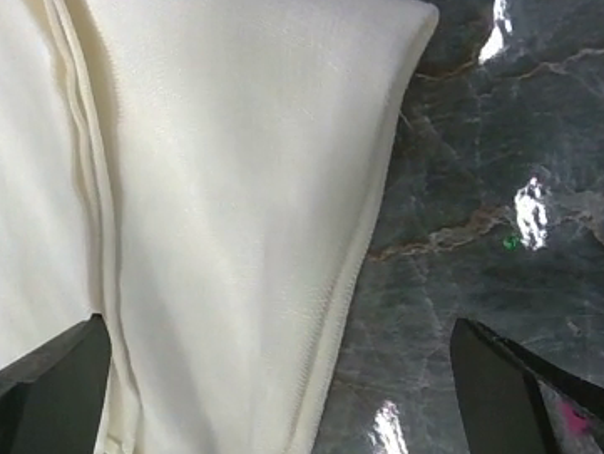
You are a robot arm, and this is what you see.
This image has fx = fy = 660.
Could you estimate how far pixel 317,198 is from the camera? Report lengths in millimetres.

153 mm.

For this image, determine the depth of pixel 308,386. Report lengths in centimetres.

18.7 cm.

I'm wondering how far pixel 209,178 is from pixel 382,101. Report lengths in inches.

2.4 in.

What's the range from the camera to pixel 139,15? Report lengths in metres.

0.157 m.

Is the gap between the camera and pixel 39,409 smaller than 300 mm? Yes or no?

Yes.

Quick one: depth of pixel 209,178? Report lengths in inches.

6.9 in.

